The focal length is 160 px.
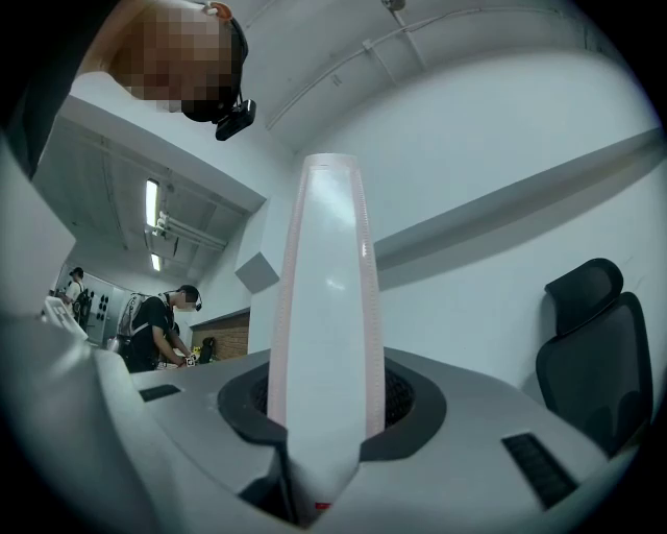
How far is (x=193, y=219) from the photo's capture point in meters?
2.533

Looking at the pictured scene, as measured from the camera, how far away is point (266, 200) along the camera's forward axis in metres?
1.126

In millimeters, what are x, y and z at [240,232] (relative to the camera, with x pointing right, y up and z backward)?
(-1485, 517, -2264)

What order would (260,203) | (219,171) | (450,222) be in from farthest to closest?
(260,203), (219,171), (450,222)

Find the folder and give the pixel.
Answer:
[325,312]

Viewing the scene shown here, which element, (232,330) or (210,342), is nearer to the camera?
(232,330)

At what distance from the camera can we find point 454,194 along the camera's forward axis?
0.441 metres

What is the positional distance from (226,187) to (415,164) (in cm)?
124.8

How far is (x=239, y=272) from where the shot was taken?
101.7 cm

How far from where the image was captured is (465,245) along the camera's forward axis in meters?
0.507

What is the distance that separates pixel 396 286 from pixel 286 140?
1.957 meters

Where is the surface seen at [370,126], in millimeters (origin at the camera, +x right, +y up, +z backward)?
(266, 990, -899)

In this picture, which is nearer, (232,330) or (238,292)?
(238,292)

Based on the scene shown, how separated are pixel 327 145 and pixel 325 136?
0.892 feet

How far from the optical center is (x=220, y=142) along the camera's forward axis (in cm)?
88.9

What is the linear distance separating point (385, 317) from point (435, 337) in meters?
0.215

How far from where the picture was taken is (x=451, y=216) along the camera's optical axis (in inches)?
18.54

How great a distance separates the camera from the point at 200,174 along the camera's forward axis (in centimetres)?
84.4
